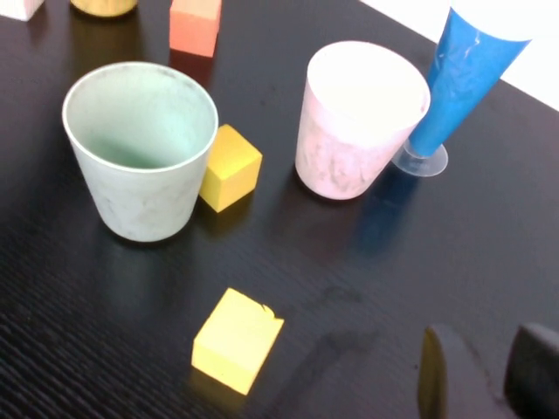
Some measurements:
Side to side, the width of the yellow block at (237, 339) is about 4 cm.
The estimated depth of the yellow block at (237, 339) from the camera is 28 cm.
